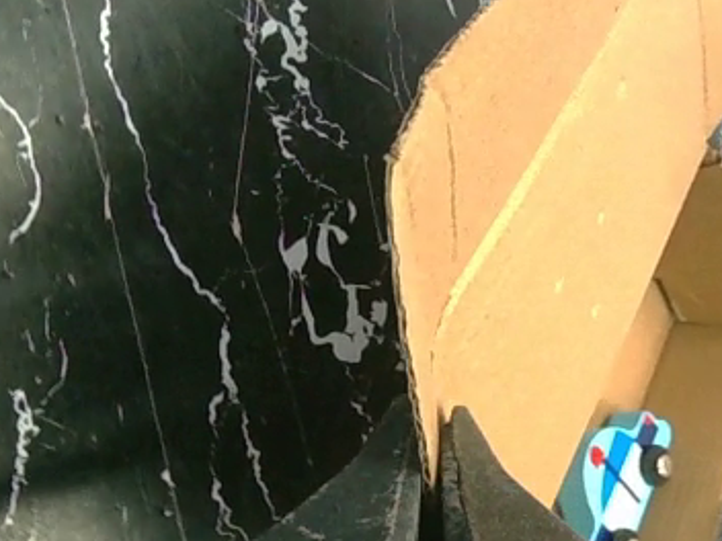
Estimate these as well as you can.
Could you tell me how far apart the spot at column 206, row 160 and the spot at column 185, row 439 really are?
Answer:
67 millimeters.
Along the viewing direction, how far away is the spot at column 425, row 128?
Answer:
115 millimeters.
Do you think the spot at column 327, row 281 or the spot at column 138, row 261 is closer to the camera?
Answer:
The spot at column 138, row 261.
How far are the spot at column 138, row 261 and the spot at column 13, row 423 from each other?
Answer:
44 millimeters.
The spot at column 327, row 281 to the spot at column 651, row 203, how far?
Answer:
98 millimeters.
What's nearer the camera in this picture, the spot at column 13, row 423 or the spot at column 206, row 160?
Answer:
The spot at column 13, row 423.
What is the distance between the camera and the spot at column 185, row 439?
Answer:
193 millimeters.
